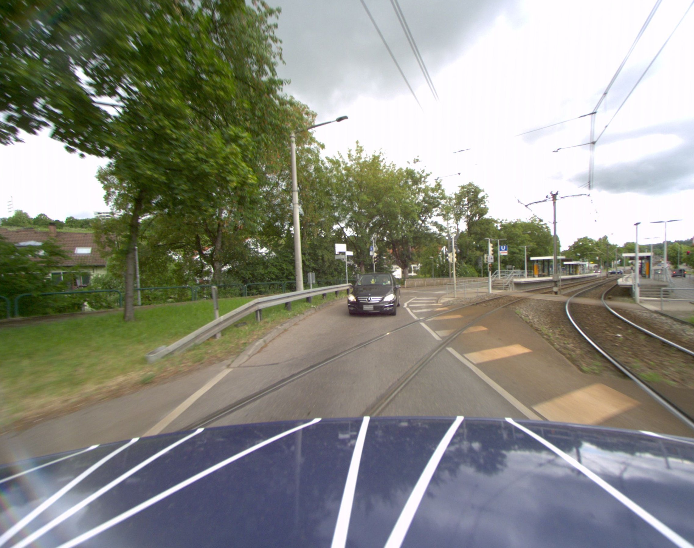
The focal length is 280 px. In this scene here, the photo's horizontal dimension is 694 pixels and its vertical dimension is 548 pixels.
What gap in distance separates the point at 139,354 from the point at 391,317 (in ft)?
22.7

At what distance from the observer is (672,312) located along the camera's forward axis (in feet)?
32.5

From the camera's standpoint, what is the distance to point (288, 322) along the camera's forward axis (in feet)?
28.2

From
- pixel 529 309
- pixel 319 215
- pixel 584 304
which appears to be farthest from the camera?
pixel 319 215

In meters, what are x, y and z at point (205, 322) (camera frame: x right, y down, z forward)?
(-4.09, 1.43, 8.46)

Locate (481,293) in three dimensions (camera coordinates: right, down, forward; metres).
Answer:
(10.03, 1.45, 19.66)

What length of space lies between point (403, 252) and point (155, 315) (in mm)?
27501

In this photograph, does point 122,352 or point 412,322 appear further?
point 412,322

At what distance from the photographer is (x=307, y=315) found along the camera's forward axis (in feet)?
33.3

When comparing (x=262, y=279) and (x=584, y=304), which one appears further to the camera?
(x=262, y=279)

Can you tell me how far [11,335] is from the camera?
7.51 m

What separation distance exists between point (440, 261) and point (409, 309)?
119 ft

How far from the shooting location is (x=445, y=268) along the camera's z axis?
44.3 m

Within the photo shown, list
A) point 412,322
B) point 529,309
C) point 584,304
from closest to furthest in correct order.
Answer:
point 412,322 < point 529,309 < point 584,304

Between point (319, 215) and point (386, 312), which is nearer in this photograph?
point (386, 312)

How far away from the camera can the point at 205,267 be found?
2113 cm

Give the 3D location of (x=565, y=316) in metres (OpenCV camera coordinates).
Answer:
(8.59, 1.65, 10.16)

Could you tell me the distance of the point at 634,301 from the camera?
1422cm

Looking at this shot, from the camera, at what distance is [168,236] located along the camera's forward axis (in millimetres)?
20728

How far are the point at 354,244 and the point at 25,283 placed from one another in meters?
21.8

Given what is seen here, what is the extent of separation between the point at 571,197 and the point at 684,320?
14.7m

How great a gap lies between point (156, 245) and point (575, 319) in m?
21.9

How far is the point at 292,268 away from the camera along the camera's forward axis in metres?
20.7
